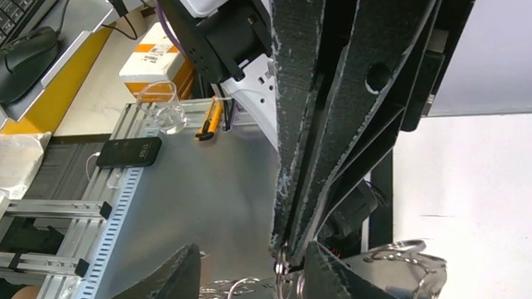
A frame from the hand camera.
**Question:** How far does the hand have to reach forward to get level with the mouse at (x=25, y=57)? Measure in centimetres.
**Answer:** 32.4cm

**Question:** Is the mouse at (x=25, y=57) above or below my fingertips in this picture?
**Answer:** above

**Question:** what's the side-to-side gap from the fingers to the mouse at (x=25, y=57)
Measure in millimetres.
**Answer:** left by 256mm

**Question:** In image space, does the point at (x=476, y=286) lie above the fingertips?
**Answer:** no

